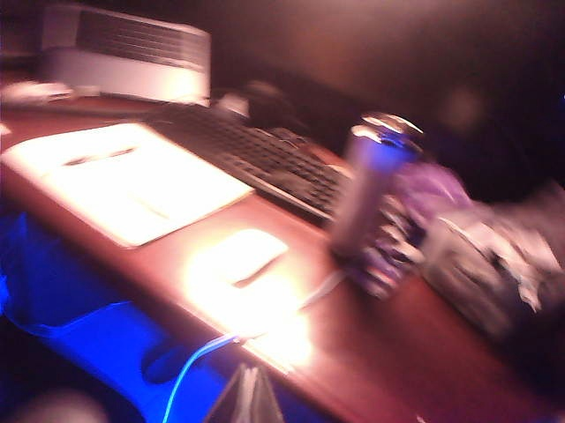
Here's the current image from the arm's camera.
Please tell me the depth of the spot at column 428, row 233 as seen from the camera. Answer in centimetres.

Approximately 62.6 centimetres.

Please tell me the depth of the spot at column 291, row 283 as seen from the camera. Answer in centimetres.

Approximately 49.9 centimetres.

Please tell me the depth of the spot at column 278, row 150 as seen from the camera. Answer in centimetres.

Approximately 75.8 centimetres.

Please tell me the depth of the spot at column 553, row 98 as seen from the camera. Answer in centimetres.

Approximately 77.9 centimetres.

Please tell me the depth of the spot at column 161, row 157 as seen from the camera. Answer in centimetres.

Approximately 67.4 centimetres.

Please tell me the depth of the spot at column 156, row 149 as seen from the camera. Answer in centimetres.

Approximately 69.3 centimetres.

